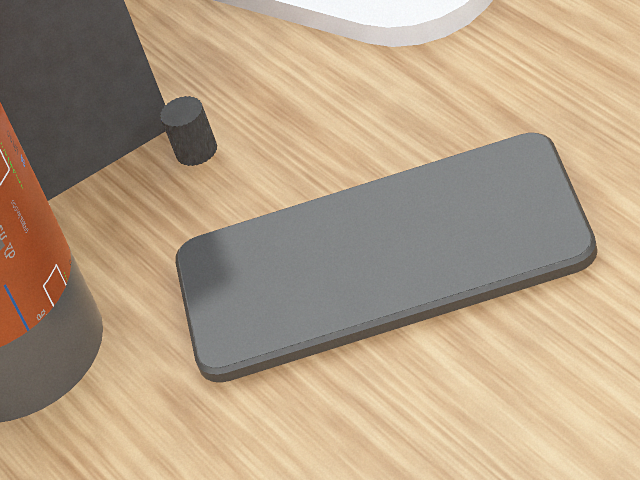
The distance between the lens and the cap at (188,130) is 80.7 cm.
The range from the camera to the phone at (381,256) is 74.6 cm.
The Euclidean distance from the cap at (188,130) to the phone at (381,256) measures 11.4 cm.
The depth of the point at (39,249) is 71.0 cm.
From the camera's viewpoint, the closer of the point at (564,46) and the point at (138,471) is the point at (138,471).
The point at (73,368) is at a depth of 74.4 cm.
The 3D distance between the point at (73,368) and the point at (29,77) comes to 12.8 cm.
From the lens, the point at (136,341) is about 75.7 cm away.
